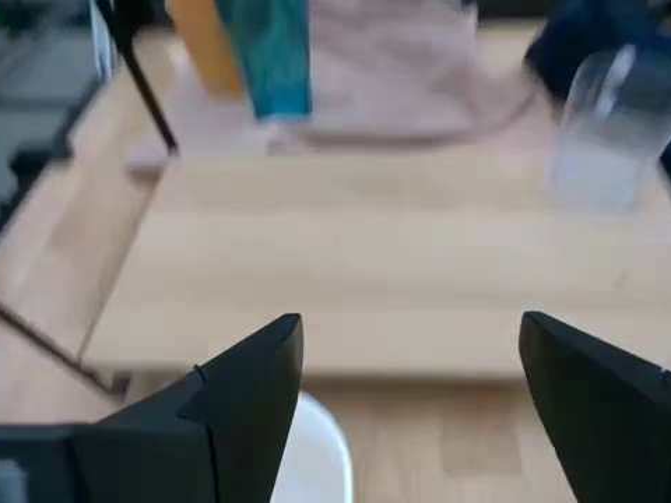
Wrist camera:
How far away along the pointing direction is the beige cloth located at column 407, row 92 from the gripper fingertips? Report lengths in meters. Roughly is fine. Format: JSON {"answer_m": 0.42}
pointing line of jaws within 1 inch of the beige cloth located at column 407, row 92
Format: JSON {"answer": false}
